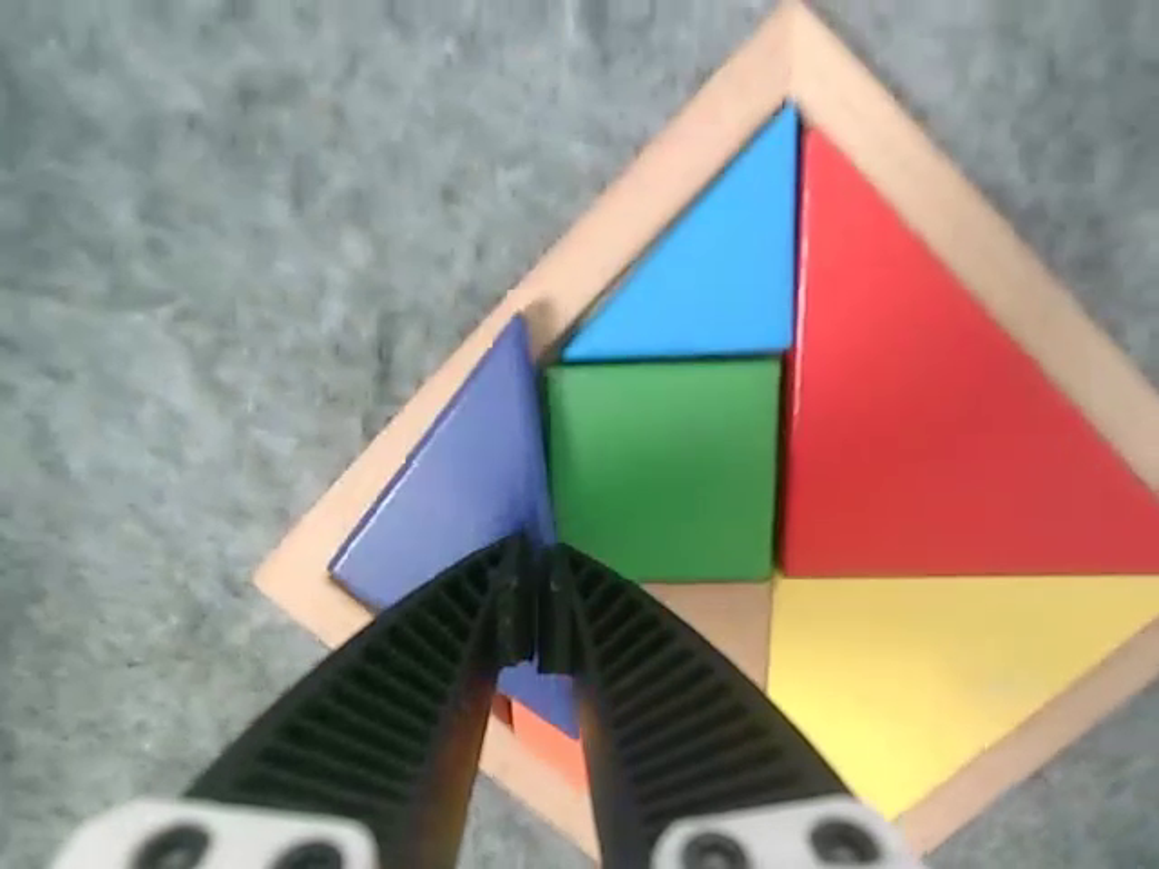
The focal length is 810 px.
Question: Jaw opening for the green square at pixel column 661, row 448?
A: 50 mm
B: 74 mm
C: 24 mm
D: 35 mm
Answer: D

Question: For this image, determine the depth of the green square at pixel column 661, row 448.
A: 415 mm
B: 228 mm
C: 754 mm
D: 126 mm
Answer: D

